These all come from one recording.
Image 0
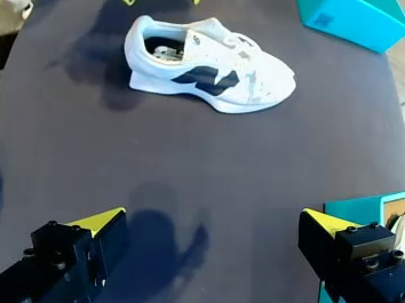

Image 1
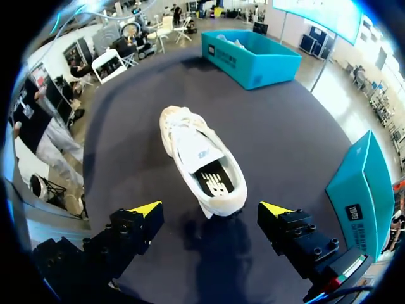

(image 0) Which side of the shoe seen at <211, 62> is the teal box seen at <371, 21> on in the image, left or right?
right

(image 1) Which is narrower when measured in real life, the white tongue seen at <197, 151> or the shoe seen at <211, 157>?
white tongue

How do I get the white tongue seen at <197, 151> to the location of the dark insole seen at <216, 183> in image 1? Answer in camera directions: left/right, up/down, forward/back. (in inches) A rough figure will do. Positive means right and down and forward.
[1, 2, 1]

